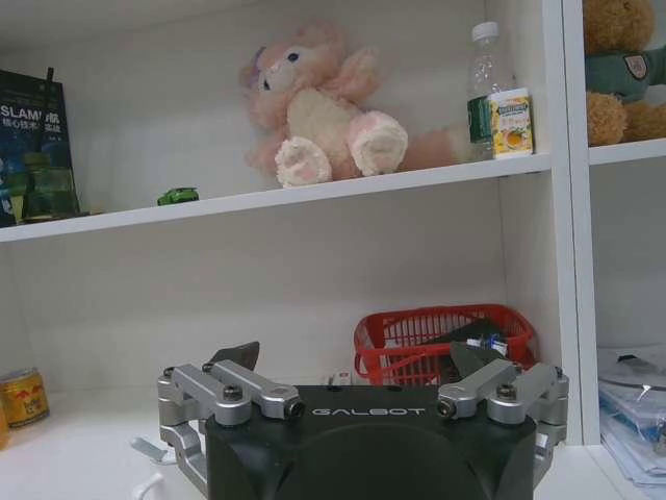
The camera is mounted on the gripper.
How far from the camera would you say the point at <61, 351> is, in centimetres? The camera is 85.0cm from the point at <61, 351>.
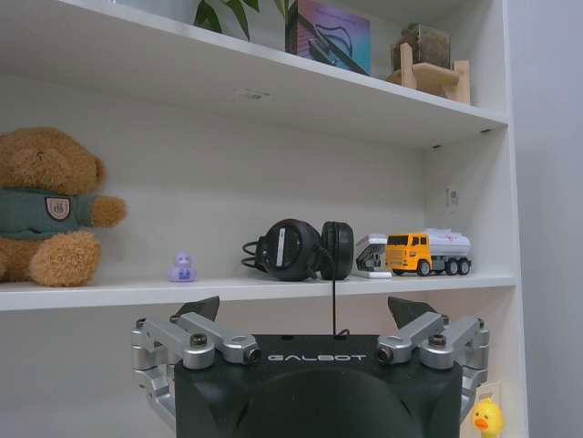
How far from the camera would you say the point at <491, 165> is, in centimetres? The camera is 79.3cm from the point at <491, 165>.
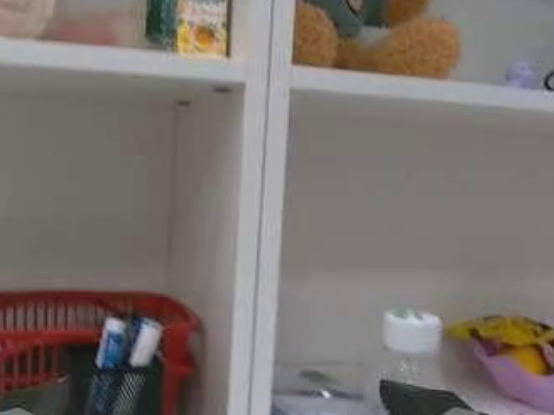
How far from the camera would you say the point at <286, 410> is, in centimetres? The camera is 60.0cm from the point at <286, 410>.
